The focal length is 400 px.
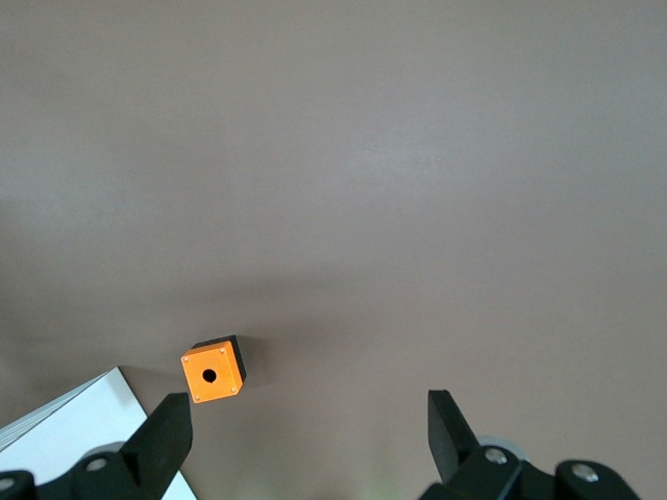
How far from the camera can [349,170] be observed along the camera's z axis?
0.639m

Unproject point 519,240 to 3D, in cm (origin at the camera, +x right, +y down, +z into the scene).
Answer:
(29.7, -1.9, 64.9)

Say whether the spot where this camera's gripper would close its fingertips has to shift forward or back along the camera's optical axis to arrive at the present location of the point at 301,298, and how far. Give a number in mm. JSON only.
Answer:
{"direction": "forward", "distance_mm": 501}

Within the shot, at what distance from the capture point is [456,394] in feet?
2.237

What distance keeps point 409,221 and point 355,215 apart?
86 millimetres

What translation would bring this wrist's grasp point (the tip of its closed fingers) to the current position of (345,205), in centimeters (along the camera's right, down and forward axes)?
(2.6, -13.3, 48.2)

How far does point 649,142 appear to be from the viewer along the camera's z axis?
62.7 cm

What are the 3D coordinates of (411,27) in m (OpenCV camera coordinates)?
(0.115, -0.342, 0.611)

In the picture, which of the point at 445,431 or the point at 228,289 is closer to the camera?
the point at 445,431

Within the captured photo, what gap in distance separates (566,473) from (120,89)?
28.73 inches

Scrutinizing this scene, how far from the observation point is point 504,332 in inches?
26.30

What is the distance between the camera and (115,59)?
2.040 ft

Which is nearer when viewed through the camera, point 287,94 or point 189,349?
point 287,94

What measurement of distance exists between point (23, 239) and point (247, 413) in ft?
1.540

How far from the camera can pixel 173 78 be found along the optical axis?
0.625 metres

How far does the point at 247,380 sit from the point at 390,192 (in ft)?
1.294

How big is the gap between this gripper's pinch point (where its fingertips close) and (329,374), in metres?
0.536

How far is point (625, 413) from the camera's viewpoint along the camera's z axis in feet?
2.239

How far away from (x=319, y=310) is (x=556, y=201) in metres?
0.420

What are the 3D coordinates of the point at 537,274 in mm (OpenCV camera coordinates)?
(329, 37, 656)

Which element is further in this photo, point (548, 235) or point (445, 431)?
point (548, 235)

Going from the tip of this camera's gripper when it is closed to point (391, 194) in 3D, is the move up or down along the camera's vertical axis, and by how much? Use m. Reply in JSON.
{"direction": "up", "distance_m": 0.151}

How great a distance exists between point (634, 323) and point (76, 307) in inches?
36.58

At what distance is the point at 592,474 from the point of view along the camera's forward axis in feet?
0.307

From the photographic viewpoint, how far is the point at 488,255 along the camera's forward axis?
2.141ft
